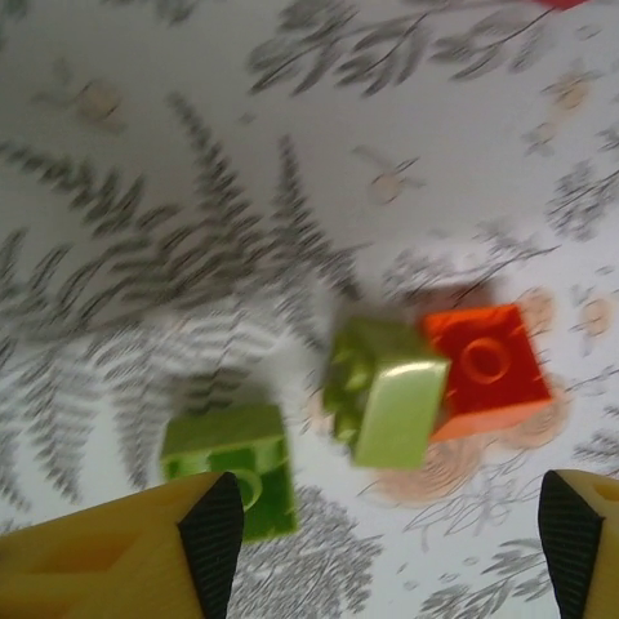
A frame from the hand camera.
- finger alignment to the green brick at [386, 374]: Left: 0.0 inches / up: 0.2 inches
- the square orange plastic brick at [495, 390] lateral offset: Right: 1.2 inches
